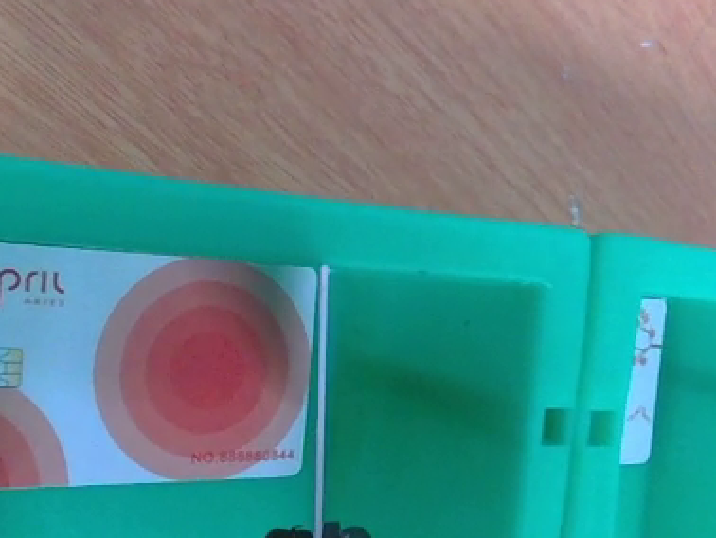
Input: Quick one: depth of the spot at (150, 442) (centimetres)? No need to be exact. Reply in plain English.
Output: About 17 centimeters.
Input: I'd like to know which is nearer the camera: the spot at (582, 302) or the spot at (404, 389). Reply in plain English.
Output: It's the spot at (582, 302).
Input: closer to camera: the spot at (108, 19) or the spot at (529, 35)? Reply in plain English.
Output: Should be the spot at (108, 19).
Input: Quick sanity check: the spot at (650, 394) more than 10 centimeters out from the camera? (yes/no)
Output: Yes.
Input: Tell me the distance between the camera and the spot at (19, 6). (Unit: centimetres) No need to be exact. Reply in plain English.
Output: The spot at (19, 6) sits about 16 centimeters away.
